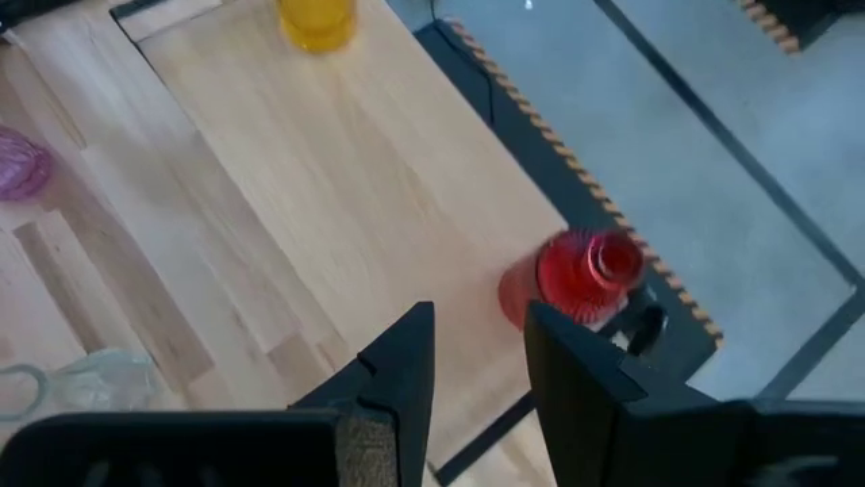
Input: Required end-effector translation to the yellow vase at (319,20)? Round it. Spell it out.
Output: eleven centimetres left, ten centimetres up and twenty-eight centimetres forward
Input: Find the left/right offset of the ribbed red vase at (581,272) relative to the tips of the gripper. Round it. Spell it out.
Output: six centimetres right
Input: Would a 7 centimetres advance of the TCP along its approach vector fall short of the ribbed red vase at (581,272)?
Output: yep
